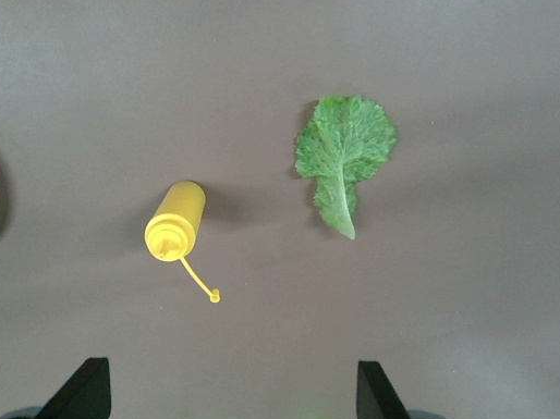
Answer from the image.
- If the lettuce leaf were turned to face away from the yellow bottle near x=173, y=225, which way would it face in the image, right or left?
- Right.
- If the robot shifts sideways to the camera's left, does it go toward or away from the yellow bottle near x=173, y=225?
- Toward.
